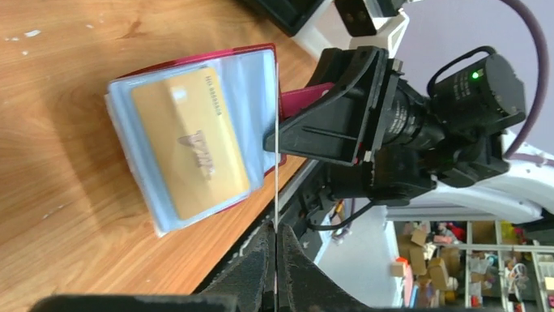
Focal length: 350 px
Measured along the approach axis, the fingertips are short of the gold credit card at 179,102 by 9 cm.
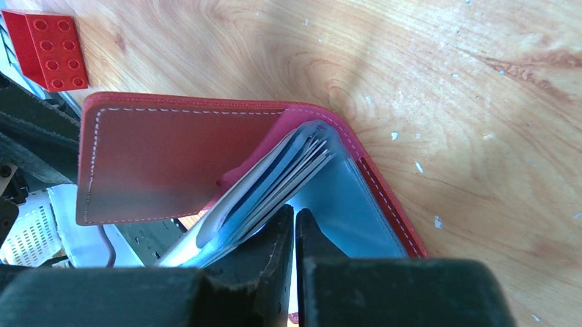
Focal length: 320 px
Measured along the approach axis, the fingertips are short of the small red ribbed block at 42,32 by 18 cm.
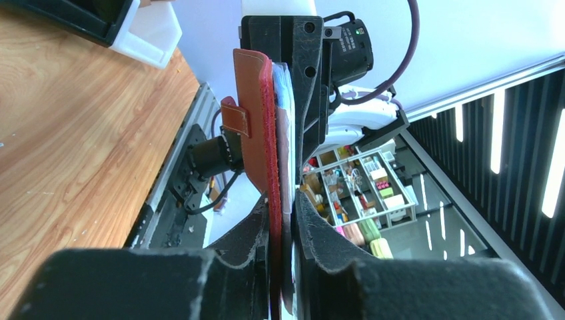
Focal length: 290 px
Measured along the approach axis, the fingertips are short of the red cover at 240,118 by 1 cm.
